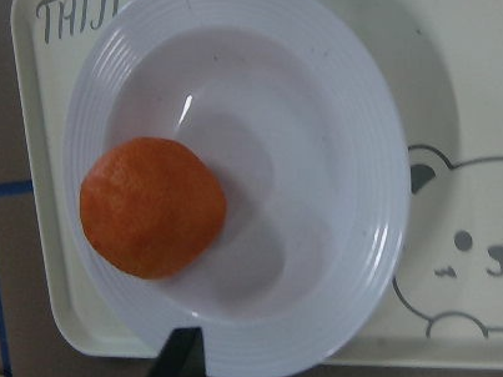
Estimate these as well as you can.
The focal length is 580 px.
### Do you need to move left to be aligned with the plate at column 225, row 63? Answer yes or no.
Yes

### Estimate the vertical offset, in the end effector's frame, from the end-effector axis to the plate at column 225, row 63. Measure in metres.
0.076 m up

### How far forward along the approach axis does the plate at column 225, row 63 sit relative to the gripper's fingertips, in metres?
0.189 m

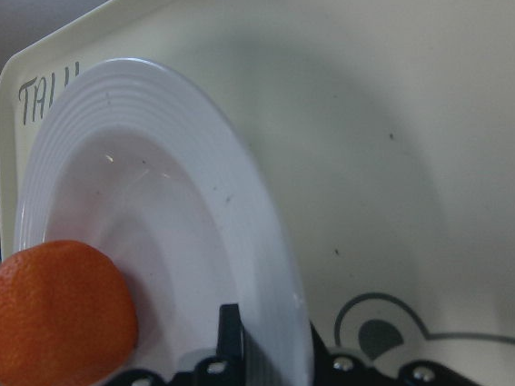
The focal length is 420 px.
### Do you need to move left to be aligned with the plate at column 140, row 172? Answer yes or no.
Yes

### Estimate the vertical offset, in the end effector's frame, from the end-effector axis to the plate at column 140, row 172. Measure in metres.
0.056 m up

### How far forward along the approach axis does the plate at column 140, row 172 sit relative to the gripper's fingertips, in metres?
0.045 m

